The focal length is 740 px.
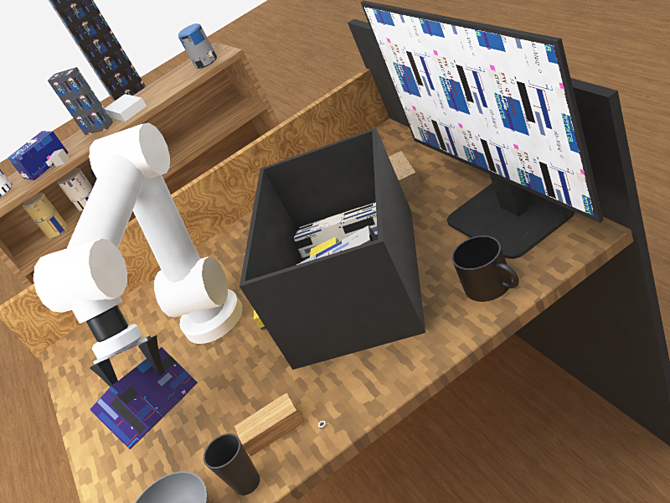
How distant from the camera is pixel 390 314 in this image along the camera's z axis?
1.294 m

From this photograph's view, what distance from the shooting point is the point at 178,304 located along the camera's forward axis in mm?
1501

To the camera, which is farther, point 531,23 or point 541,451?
point 531,23

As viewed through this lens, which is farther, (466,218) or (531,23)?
(531,23)

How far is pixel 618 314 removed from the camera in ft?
5.059

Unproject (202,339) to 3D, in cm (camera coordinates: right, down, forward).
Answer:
(-27.5, 18.3, 153.8)

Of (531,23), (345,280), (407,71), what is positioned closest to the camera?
(345,280)

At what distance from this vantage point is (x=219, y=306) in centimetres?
154.9

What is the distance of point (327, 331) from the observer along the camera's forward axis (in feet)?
4.333

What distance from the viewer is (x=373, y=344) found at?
1.340 meters

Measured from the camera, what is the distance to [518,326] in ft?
4.181

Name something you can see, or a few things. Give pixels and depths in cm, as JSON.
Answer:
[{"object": "cup", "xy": [235, 469], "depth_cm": 115.6}, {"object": "mug", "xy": [487, 276], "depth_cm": 128.3}]

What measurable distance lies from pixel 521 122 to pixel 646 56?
2092 mm

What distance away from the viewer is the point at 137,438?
120.9 cm

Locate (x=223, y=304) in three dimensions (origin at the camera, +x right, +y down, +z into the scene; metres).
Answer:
(-0.236, 0.112, 1.564)

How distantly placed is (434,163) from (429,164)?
0.012 metres

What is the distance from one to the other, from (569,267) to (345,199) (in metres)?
0.505

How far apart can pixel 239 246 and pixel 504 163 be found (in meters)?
0.712
